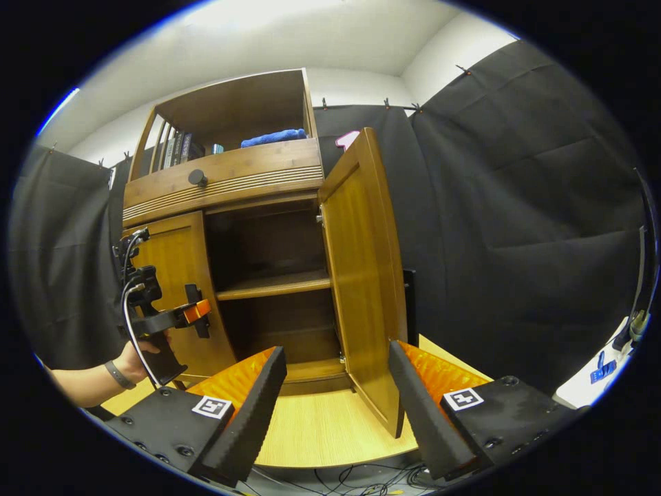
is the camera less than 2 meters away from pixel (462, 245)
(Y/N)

Y.

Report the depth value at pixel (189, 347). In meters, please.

About 0.453 meters.

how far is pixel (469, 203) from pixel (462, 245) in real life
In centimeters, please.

About 23.0 centimeters.

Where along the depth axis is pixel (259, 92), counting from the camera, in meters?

About 0.584 meters.

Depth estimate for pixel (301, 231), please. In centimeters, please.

About 79.3 centimeters.

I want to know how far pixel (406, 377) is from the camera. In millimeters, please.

About 97 millimeters.

